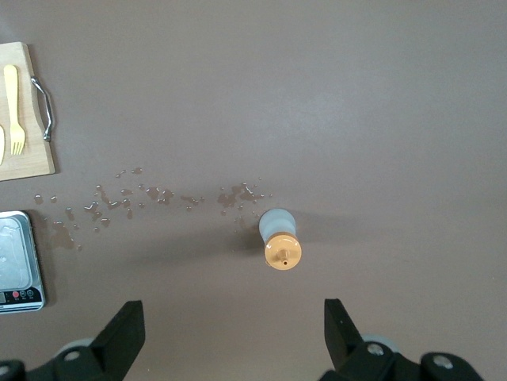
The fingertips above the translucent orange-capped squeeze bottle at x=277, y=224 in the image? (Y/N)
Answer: N.
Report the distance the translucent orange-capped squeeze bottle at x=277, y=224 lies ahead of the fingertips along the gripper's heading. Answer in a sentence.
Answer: Along the tool axis, the translucent orange-capped squeeze bottle at x=277, y=224 sits beyond the tool tip by 0.347 meters.
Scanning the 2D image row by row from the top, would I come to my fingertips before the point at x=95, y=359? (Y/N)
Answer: Y.
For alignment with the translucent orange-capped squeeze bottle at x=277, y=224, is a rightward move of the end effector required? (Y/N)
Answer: Y
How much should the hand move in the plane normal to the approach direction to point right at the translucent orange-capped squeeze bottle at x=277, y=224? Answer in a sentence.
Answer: To center the translucent orange-capped squeeze bottle at x=277, y=224 on the tool axis, the gripper moves 0.051 meters right and 0.035 meters down.
